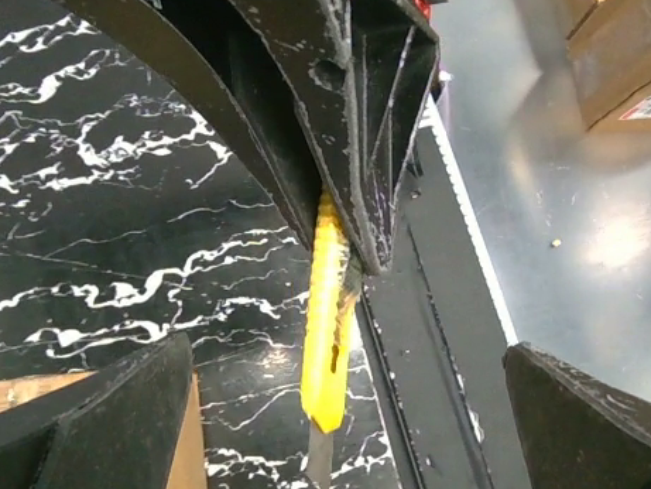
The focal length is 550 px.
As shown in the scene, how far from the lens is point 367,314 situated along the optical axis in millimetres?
521

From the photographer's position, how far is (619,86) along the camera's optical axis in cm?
52.1

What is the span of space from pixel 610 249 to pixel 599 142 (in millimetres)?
119

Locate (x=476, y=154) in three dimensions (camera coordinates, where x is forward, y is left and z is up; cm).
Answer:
(56.9, -15.7, 9.3)

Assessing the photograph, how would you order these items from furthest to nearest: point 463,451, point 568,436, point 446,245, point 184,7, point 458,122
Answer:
point 458,122
point 446,245
point 463,451
point 184,7
point 568,436

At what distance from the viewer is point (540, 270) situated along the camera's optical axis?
0.54 m

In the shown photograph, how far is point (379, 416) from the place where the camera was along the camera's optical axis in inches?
19.47

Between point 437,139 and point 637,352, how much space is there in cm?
29.4

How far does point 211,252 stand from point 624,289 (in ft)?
1.36

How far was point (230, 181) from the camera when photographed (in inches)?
21.50

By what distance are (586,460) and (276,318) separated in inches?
16.93

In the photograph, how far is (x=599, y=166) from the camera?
22.61 inches

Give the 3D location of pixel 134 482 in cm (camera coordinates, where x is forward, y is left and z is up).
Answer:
(11.0, 3.9, -4.8)

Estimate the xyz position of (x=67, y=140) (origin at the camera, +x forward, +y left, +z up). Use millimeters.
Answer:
(546, 246, 98)

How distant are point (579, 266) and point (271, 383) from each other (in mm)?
327

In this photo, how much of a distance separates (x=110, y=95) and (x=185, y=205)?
0.446ft

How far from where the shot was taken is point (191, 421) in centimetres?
44.9

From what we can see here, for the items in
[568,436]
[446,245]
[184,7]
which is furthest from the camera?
[446,245]

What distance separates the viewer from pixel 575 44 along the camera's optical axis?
0.59 metres

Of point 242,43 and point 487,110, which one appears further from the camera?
point 487,110

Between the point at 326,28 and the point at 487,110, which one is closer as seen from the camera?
the point at 326,28

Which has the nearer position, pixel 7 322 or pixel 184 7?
pixel 184 7

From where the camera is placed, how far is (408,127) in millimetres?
187
